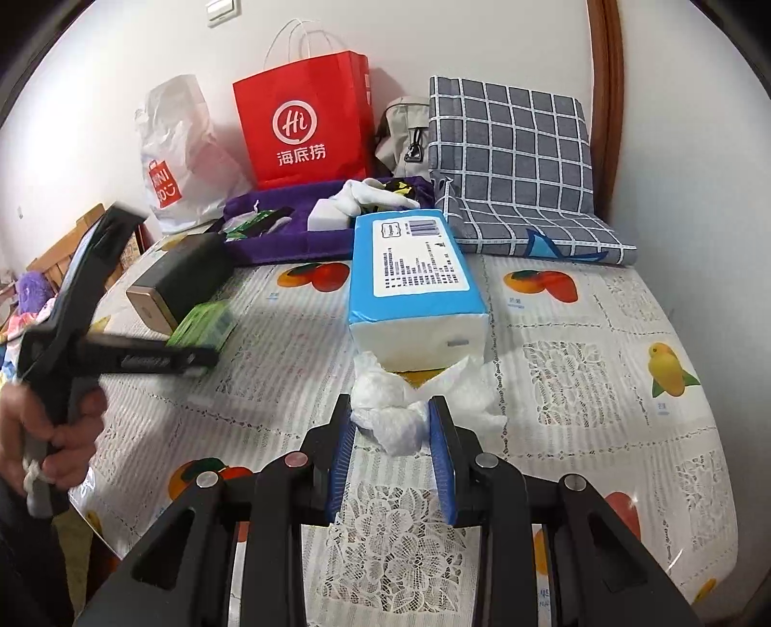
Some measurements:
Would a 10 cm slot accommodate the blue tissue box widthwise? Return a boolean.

True

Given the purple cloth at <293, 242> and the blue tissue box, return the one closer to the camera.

Depth-wise, of the purple cloth at <293, 242> and the blue tissue box, the nearer is the blue tissue box.

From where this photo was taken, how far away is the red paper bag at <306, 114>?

The photo places the red paper bag at <306, 114> at a depth of 39.5 cm.

